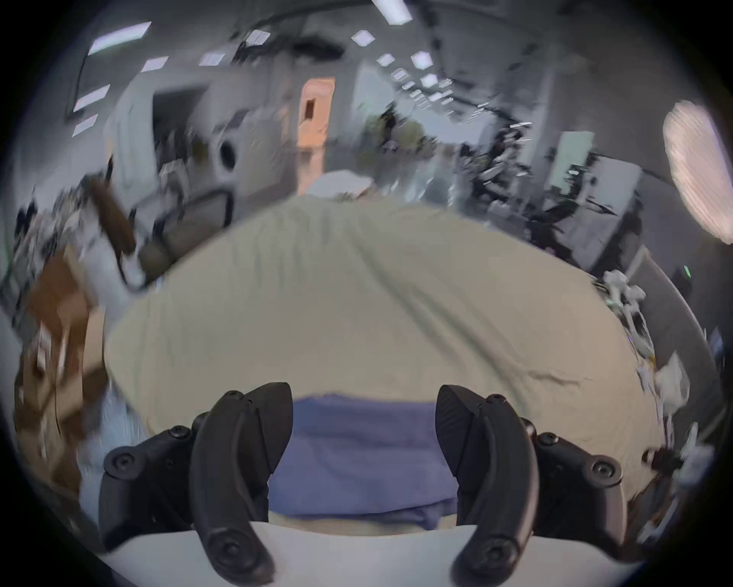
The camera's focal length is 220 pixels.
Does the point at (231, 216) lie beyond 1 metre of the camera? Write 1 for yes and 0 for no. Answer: 0
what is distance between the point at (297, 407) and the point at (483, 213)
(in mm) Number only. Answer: 3478
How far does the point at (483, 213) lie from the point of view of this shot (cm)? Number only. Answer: 284.4
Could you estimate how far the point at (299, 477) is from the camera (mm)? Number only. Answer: 197
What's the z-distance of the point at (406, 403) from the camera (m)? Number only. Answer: 0.289
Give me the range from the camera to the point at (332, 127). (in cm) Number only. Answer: 524.0
